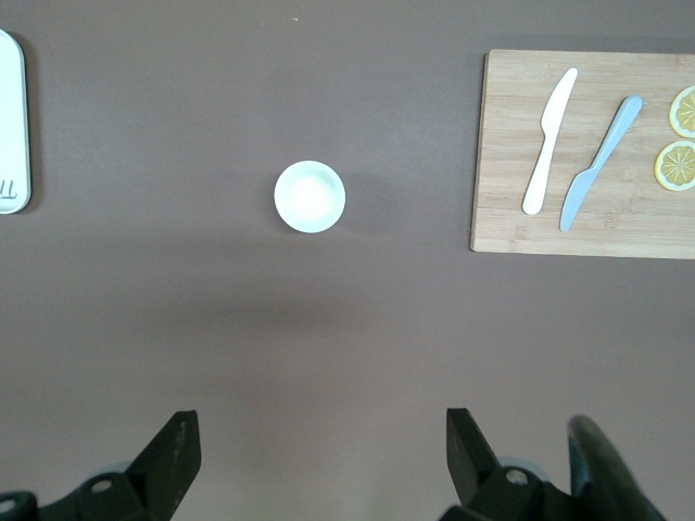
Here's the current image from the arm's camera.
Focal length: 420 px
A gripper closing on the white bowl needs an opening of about 79 mm.
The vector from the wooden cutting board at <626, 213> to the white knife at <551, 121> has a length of 149 mm.
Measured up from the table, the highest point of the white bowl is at 59 mm.
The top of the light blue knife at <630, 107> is 20 mm above the table.
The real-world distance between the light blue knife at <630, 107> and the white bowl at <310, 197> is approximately 389 mm.
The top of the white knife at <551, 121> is 19 mm above the table.
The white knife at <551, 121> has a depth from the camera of 492 mm.
